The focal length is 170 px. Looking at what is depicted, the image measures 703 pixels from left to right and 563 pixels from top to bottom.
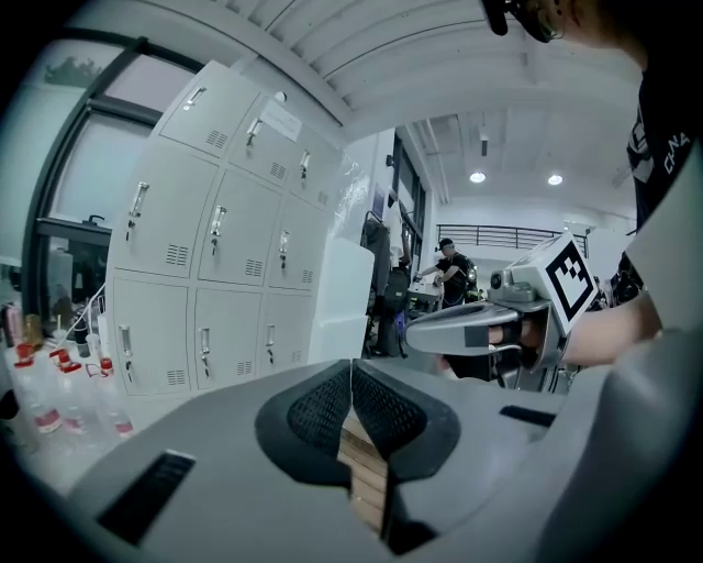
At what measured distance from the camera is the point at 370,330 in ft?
6.477

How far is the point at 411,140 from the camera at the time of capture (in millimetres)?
3596

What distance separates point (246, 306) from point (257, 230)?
332 mm

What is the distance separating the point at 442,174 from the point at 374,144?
4335 mm

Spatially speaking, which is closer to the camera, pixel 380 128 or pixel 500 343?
pixel 500 343

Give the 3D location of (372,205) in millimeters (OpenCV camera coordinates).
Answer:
(293, -1063, 2246)

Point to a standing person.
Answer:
(448, 264)

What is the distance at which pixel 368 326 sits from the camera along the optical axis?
6.236 ft

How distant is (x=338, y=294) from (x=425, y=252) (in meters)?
5.355

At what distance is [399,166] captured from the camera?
3576 mm

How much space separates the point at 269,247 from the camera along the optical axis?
704mm

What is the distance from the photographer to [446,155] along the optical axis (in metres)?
4.244

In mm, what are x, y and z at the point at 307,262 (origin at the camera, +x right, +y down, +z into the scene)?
(-249, -95, 889)

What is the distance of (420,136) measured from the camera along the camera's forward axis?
367.4 cm

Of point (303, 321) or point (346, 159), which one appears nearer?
point (303, 321)

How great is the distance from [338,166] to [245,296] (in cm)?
96.6

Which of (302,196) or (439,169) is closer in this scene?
(302,196)

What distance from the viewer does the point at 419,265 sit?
5.622 meters
